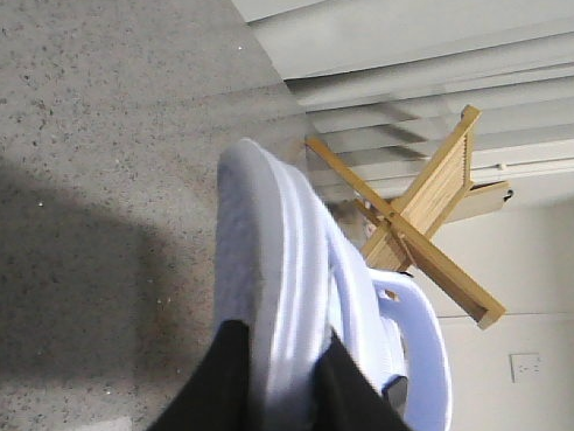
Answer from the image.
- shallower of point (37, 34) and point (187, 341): Point (37, 34).
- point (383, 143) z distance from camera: 46 inches.
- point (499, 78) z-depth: 37 inches.
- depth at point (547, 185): 61 inches.
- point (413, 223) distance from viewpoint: 40 inches.
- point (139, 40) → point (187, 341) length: 9 inches.
